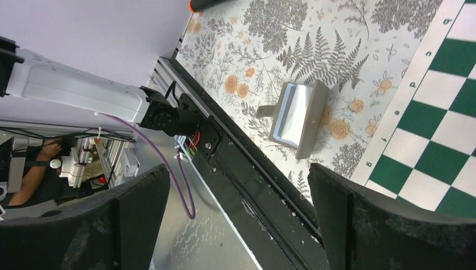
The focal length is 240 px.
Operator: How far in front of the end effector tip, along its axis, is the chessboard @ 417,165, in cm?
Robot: Roughly 7 centimeters.
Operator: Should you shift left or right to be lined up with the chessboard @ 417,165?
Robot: Should be right.
